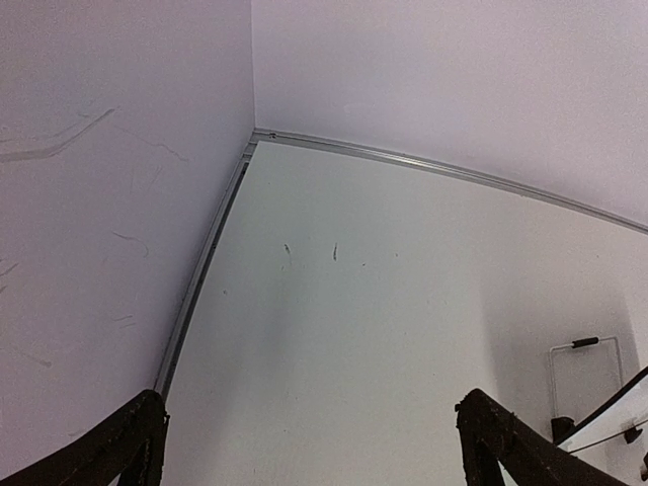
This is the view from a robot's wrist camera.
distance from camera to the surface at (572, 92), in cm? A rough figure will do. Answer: 41
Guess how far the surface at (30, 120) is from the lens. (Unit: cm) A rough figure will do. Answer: 14
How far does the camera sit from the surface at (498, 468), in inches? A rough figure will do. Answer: 3
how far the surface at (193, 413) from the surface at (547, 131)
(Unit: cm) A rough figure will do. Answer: 66
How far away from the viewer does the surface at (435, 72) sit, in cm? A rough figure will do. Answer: 45
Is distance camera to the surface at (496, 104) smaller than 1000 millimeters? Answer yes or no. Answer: yes
